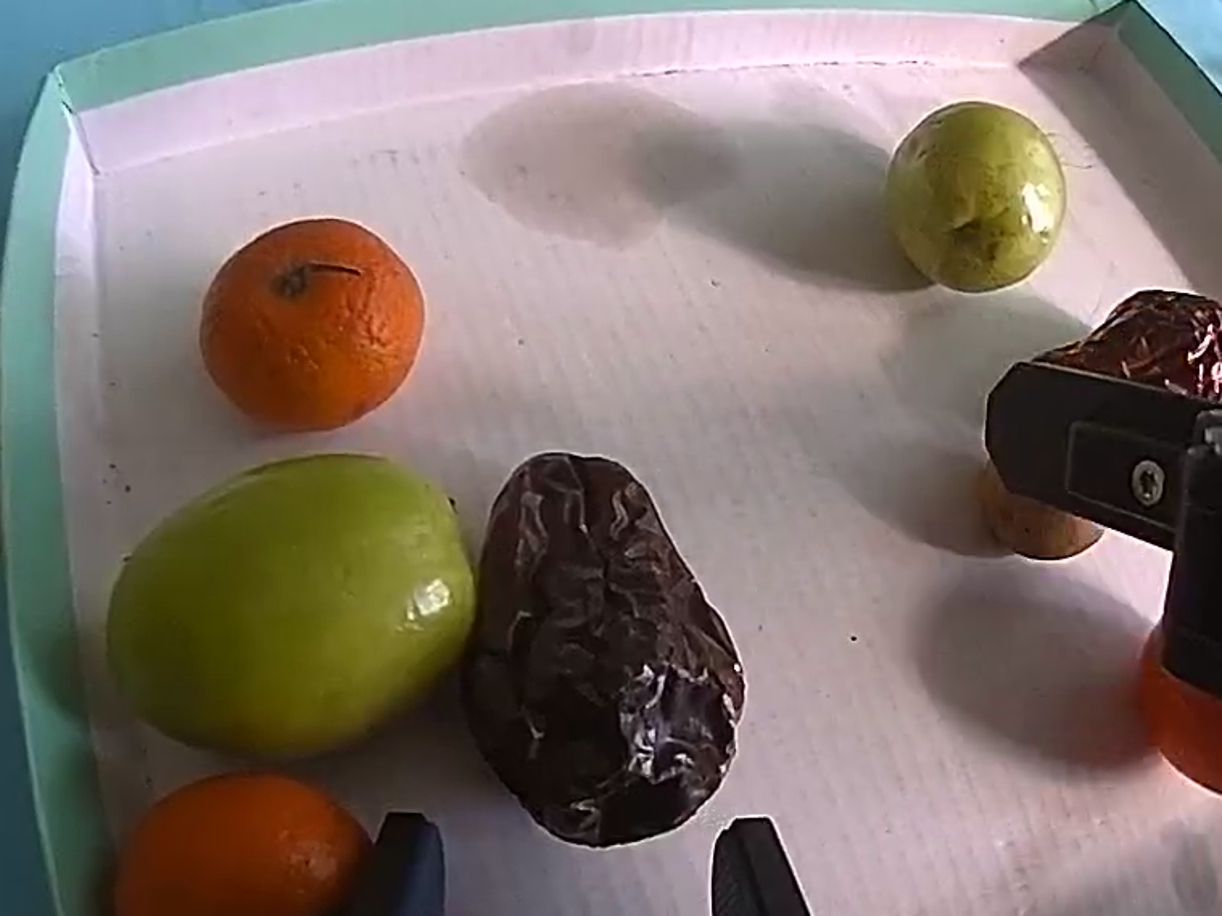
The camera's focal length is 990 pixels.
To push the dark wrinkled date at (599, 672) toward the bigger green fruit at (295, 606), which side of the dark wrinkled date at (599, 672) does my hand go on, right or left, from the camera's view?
Right
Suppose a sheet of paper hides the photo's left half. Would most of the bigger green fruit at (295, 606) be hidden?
Yes
